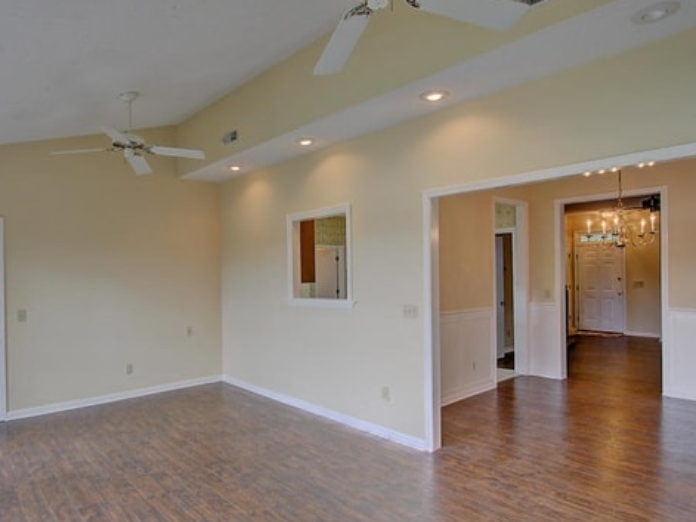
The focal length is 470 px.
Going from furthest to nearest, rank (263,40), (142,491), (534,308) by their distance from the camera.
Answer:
(534,308) → (263,40) → (142,491)

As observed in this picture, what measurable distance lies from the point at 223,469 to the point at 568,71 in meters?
3.71

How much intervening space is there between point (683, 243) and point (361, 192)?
13.0 ft

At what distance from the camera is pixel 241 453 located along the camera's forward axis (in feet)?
12.7

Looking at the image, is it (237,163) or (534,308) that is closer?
(237,163)

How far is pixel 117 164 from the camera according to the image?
5.43 m

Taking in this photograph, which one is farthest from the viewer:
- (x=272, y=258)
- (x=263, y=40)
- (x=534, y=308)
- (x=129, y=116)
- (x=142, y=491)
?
(x=534, y=308)

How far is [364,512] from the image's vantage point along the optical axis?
9.68ft

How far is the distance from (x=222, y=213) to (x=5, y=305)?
2.84 m

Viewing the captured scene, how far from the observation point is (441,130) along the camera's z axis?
3.92 meters

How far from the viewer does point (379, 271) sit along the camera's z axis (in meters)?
4.42

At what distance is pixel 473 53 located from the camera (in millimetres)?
2912

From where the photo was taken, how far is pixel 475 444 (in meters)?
4.16

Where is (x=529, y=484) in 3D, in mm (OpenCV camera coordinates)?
(1254, 1566, 3415)

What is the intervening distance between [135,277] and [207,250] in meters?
1.08

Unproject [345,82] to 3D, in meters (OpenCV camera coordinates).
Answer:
(-0.04, -1.39, 3.71)

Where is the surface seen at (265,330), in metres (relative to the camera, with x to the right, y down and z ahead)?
(-1.04, 0.87, 5.73)

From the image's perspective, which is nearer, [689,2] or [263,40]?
[689,2]

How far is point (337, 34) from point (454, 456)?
3.25 metres

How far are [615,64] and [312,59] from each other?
2171 millimetres

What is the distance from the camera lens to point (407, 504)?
10.1ft

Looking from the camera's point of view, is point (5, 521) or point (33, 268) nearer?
point (5, 521)

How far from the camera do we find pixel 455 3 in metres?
1.99
